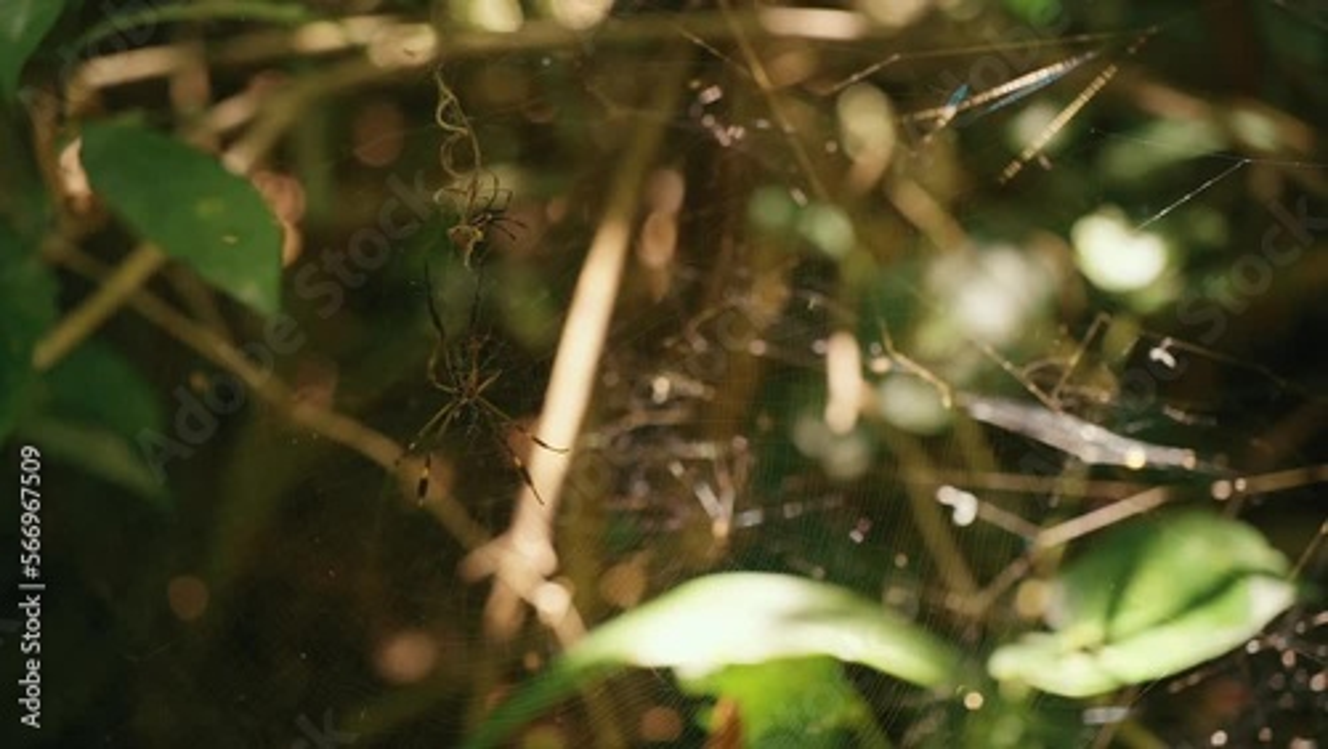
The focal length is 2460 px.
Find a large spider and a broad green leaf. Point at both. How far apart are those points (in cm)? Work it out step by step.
Large spider: at (466, 397), depth ~ 99.7 cm
Broad green leaf: at (1151, 606), depth ~ 96.8 cm
Difference across the image ~ 28.4 cm
Depth difference = 99.7 - 96.8 = 2.9 cm
Straight-line distance = sqrt(difference across the image**2 + depth difference**2) = sqrt(28.4**2 + 2.9**2) = 28.5 cm
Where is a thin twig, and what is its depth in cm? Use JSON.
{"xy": [569, 378], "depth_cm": 101.8}
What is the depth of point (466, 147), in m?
1.00
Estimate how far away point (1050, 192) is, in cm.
102.5
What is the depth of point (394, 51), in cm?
102.2
